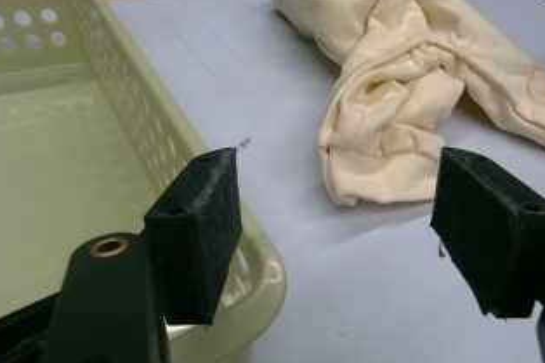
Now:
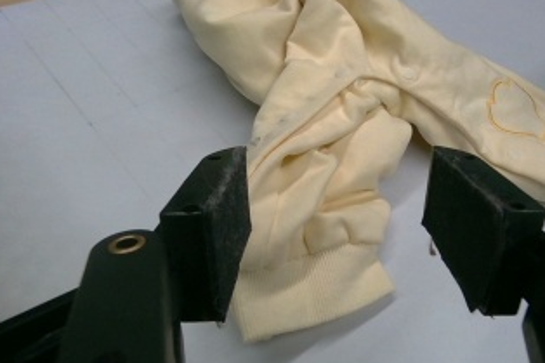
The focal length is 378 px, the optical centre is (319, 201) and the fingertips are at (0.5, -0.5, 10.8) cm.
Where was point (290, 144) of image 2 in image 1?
[376, 71]
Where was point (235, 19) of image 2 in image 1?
out of view
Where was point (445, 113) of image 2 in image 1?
[490, 76]
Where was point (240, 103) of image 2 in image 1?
[324, 68]
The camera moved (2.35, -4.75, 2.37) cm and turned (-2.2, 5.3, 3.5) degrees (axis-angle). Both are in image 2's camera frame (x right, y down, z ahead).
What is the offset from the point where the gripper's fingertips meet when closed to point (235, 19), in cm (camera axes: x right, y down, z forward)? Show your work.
In image 1: out of view, so can't triangulate
Depth: about 25.7 cm
Right of the camera: about -5.8 cm
Down from the camera: about -12.5 cm
Offset = (right, down, depth) - fingertips = (-5.8, -12.5, 25.7) - (0.5, -0.5, 10.8) = (-6.3, -12.0, 14.9) cm
Between the fingers? no
